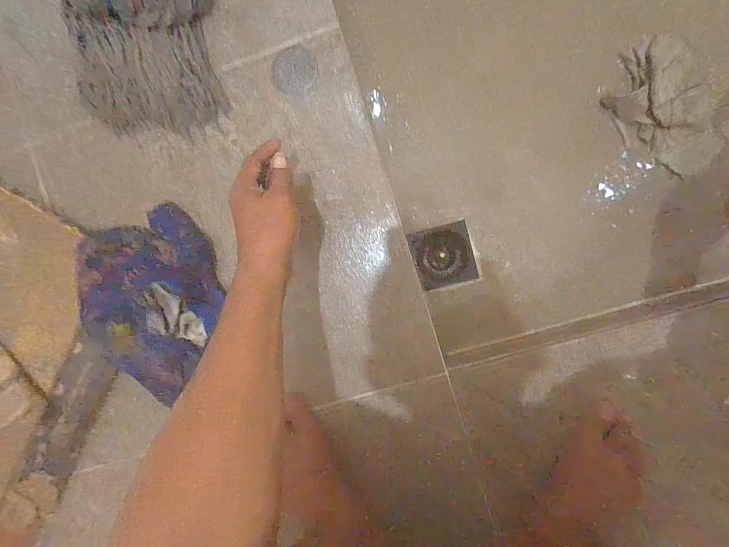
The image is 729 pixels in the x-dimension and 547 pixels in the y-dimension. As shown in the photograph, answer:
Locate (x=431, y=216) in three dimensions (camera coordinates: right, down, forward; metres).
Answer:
(0.108, -0.093, 0.593)

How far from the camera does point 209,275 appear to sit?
0.520 meters

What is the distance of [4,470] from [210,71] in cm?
70.5

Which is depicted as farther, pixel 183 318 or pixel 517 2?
pixel 517 2

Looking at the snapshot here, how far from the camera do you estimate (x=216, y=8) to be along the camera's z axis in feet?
1.677

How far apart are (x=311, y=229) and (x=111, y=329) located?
1.018ft

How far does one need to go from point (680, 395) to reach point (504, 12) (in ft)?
2.004

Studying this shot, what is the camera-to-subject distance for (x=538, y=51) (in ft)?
1.866

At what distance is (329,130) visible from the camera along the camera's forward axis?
0.513 m

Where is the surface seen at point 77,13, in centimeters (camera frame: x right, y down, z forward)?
(-40.1, -36.4, 50.9)

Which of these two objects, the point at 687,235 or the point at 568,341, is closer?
the point at 568,341

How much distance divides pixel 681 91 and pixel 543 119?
0.170 metres

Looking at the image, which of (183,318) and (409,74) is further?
(409,74)

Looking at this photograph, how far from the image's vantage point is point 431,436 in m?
0.503

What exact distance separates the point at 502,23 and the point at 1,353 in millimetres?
926

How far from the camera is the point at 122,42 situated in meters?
0.509

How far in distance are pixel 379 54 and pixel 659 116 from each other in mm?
422

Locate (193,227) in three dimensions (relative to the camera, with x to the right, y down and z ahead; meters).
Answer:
(-0.243, -0.065, 0.518)

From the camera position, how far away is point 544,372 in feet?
1.629

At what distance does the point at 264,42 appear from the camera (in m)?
0.523

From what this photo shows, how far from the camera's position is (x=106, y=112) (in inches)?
21.10
